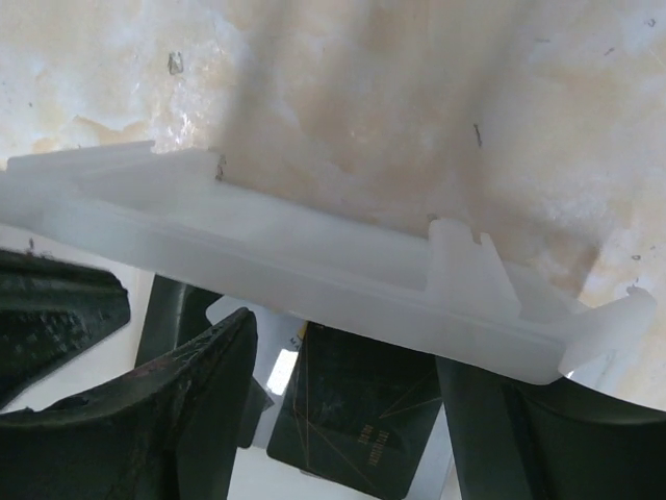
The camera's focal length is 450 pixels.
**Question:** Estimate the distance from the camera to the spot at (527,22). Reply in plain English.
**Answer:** The camera is separated from the spot at (527,22) by 13.0 cm.

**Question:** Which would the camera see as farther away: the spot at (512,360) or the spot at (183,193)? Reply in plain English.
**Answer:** Of the spot at (512,360) and the spot at (183,193), the one farther from the camera is the spot at (183,193).

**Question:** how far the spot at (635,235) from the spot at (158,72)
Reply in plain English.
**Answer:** The estimated distance from the spot at (158,72) to the spot at (635,235) is 17.0 cm.

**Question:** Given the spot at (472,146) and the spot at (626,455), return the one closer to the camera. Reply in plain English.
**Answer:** Of the spot at (626,455) and the spot at (472,146), the one nearer the lens is the spot at (626,455).

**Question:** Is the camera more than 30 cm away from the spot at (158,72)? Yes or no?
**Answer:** no

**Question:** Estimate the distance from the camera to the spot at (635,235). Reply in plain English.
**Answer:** The spot at (635,235) sits 14.1 cm from the camera.

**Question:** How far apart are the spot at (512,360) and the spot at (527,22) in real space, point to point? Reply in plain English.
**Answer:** The distance of the spot at (512,360) from the spot at (527,22) is about 10.5 cm.

